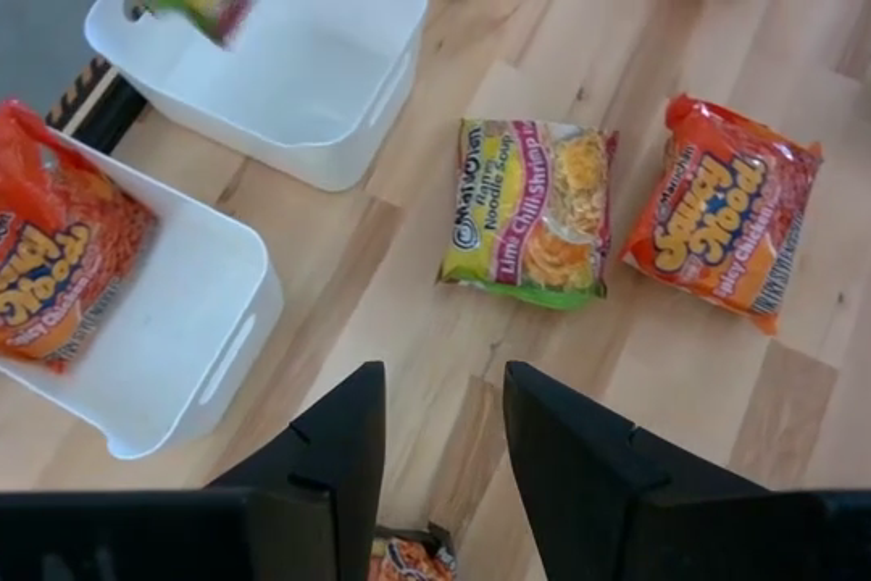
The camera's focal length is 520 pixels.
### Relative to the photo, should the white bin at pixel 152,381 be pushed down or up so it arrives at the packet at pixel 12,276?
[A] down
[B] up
[B]

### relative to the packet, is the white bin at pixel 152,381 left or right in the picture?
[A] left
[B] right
[B]

